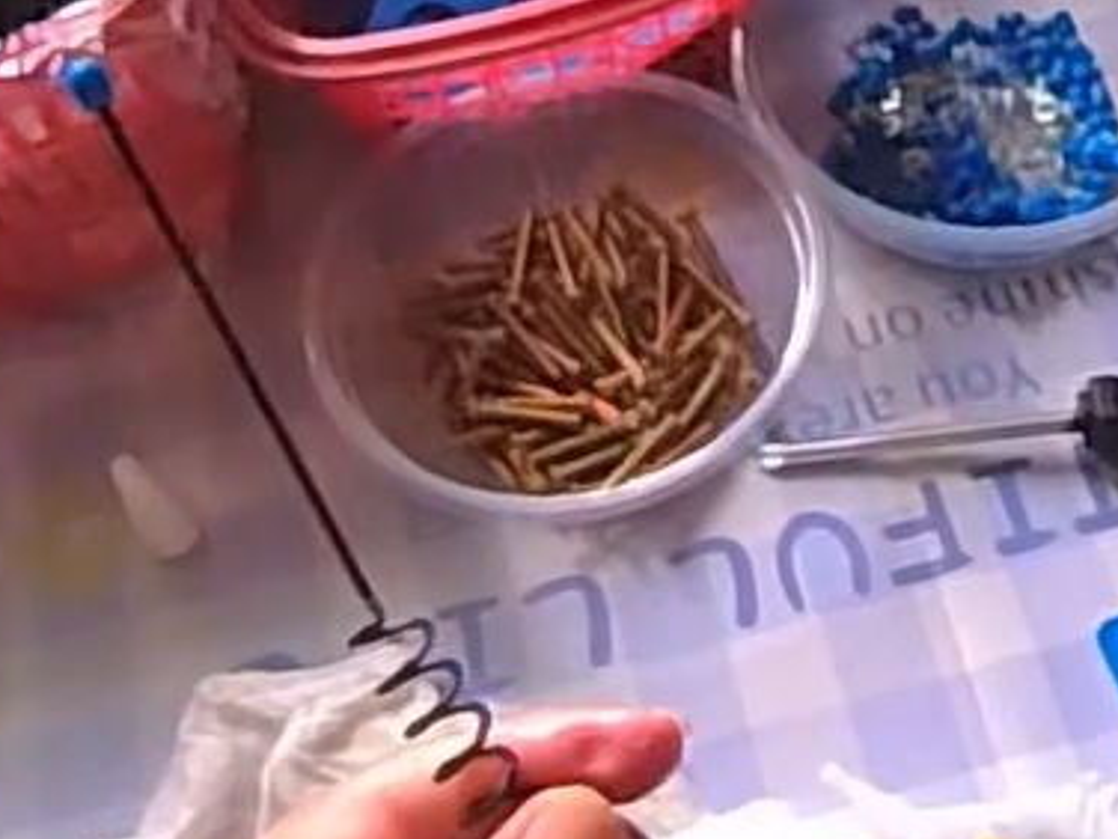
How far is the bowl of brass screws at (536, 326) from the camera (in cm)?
42.8
